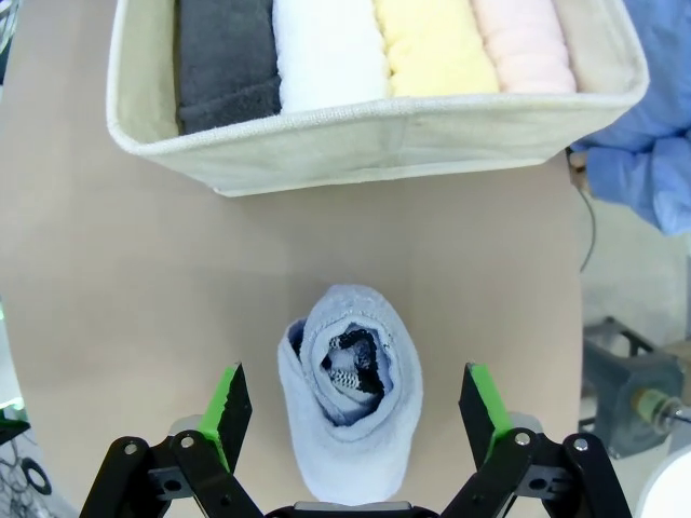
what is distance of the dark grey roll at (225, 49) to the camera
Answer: 22.0 centimetres
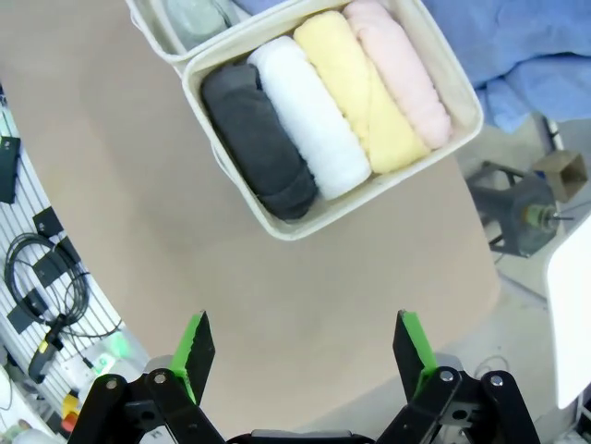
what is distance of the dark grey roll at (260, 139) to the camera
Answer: 37.8 centimetres
